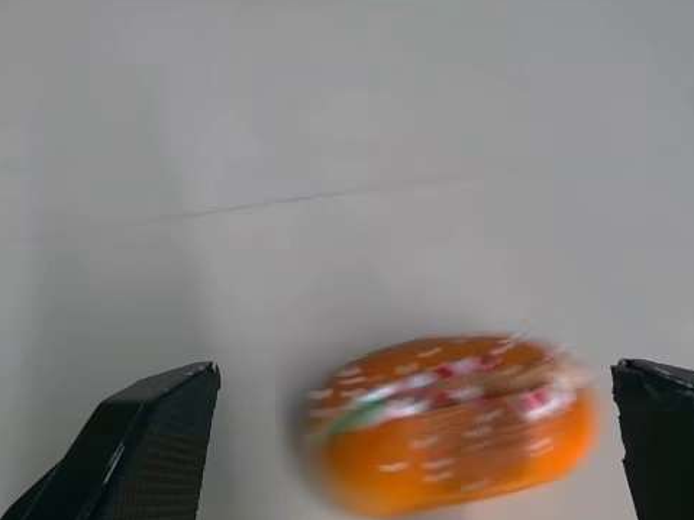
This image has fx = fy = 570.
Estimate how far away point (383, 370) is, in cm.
15.3
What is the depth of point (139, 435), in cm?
6.9
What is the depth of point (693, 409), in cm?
7.5
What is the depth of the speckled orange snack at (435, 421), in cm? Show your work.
True span ≈ 7.8 cm
Edges: (308, 445), (589, 393)
Span in the image = √((589 - 308)² + (445 - 393)²) = 286 px
Distance from the camera = focal length · true span / span in the image = 570 · 7.8 / 286 = 15.5 cm
